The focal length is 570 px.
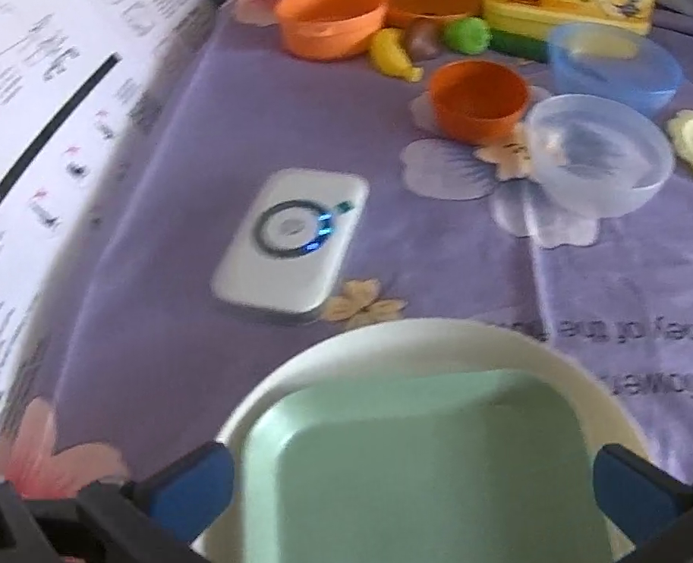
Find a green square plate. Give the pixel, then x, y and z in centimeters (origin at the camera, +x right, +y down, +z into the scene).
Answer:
(427, 476), at (3.2, 7.9, 21.6)

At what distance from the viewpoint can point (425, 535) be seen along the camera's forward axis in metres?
0.201

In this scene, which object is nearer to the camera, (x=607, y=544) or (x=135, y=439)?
(x=607, y=544)

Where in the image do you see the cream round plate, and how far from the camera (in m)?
(442, 340), 0.246 m

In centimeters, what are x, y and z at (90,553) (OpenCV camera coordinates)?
(-4.6, 4.6, 8.3)

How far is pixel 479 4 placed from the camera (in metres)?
0.452

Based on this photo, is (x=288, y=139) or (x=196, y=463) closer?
(x=196, y=463)

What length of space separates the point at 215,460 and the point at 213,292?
0.539 feet

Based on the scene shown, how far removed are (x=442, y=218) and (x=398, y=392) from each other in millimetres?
122

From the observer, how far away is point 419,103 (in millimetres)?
390

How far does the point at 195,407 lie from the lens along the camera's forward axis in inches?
10.14

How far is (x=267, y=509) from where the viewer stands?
0.694ft

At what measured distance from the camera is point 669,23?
464 millimetres

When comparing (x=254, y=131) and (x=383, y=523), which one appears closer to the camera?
(x=383, y=523)

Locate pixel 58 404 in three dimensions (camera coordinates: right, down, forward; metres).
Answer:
(-0.155, 0.062, 0.266)

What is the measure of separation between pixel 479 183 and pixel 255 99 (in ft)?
0.599

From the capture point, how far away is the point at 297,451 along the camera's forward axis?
0.747ft

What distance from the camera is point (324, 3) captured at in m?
0.467

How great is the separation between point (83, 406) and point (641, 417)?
275 millimetres
